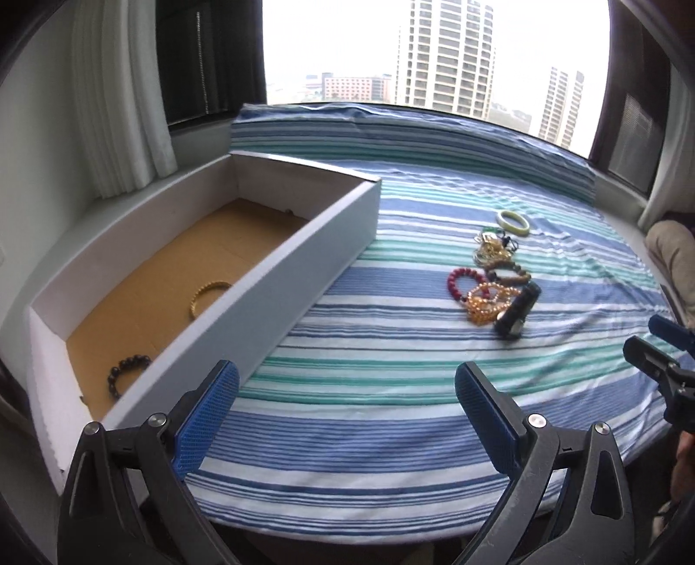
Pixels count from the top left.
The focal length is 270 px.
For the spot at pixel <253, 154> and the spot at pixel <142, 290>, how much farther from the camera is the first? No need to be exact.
9 centimeters.
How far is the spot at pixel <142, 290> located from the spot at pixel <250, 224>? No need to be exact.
roughly 20 centimeters
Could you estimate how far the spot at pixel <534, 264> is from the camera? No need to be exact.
Estimated at 35 centimeters.
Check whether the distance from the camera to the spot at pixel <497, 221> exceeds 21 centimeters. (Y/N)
Y
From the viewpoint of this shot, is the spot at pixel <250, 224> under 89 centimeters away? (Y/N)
Y
